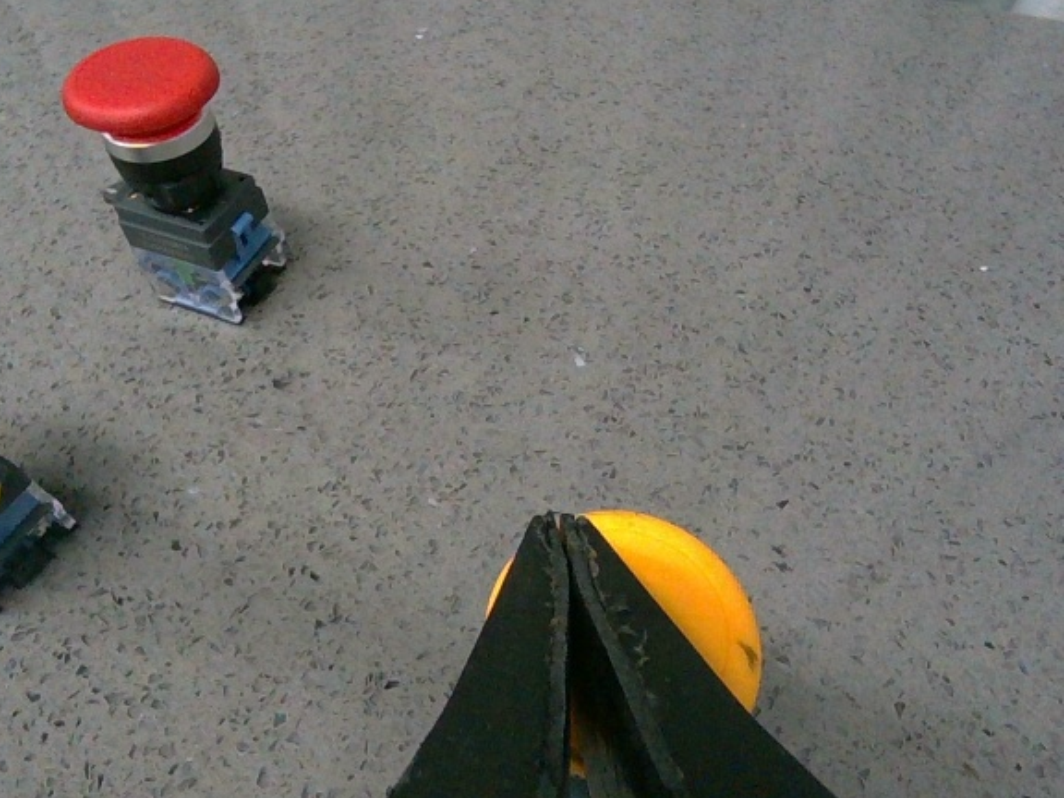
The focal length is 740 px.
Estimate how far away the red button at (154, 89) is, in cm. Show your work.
Real size ≈ 3.7 cm
Opposite edges: (63, 89), (217, 89)
Size in the image = 217 − 63 = 154 px
Depth = focal length × real size / size in the image = 740 × 3.7 / 154 = 17.8 cm
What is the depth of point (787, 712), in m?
0.167
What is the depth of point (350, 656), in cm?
17.5
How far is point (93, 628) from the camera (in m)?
0.179
